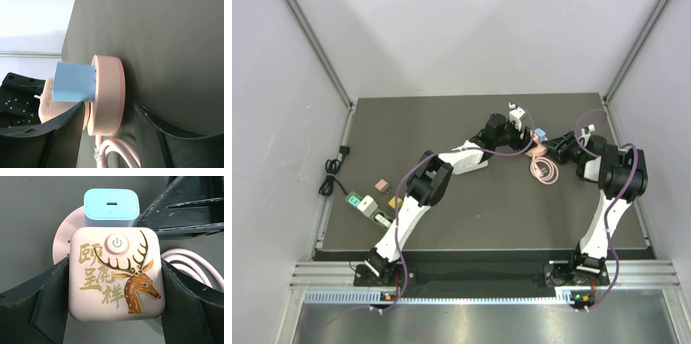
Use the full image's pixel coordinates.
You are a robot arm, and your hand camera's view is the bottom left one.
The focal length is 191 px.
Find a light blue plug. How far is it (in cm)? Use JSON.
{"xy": [111, 207], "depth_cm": 13.7}
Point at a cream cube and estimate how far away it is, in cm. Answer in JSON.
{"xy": [117, 274], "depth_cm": 10.7}
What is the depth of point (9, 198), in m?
0.203
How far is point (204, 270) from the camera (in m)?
0.249
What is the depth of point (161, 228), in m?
0.164
